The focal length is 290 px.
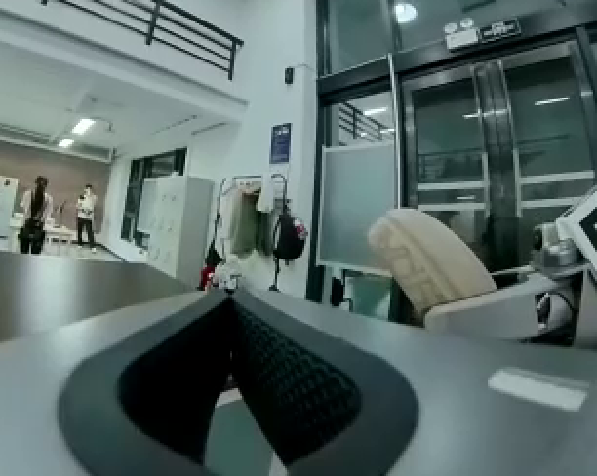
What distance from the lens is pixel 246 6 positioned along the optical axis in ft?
11.875

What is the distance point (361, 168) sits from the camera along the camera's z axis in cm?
301.9

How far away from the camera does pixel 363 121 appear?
118.71 inches

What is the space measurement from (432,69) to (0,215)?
28.767ft

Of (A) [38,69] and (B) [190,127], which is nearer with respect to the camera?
(A) [38,69]

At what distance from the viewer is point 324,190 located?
10.781 ft

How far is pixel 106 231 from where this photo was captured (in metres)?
7.040

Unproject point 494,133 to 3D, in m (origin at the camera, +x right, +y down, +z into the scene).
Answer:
(1.666, -0.755, 2.228)

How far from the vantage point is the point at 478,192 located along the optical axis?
235.6 centimetres

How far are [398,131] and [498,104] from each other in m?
0.898

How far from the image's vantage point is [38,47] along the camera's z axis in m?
1.615

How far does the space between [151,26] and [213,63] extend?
102.6 centimetres

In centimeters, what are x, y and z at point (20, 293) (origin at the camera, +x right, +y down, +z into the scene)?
(-85.8, 24.5, 71.6)

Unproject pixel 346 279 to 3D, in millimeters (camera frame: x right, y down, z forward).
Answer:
(490, 434, 3174)

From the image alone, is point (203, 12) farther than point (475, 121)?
Yes

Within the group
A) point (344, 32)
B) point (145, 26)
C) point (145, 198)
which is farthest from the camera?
point (145, 198)

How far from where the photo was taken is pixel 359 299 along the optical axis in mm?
3084

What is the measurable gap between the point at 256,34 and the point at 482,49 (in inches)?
114.86

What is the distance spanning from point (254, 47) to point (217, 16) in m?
0.811

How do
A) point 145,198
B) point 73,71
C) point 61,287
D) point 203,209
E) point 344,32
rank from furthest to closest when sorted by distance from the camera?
point 145,198 → point 203,209 → point 344,32 → point 73,71 → point 61,287

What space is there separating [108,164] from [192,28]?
5286 mm

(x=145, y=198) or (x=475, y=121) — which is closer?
(x=475, y=121)

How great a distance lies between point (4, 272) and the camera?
814 millimetres
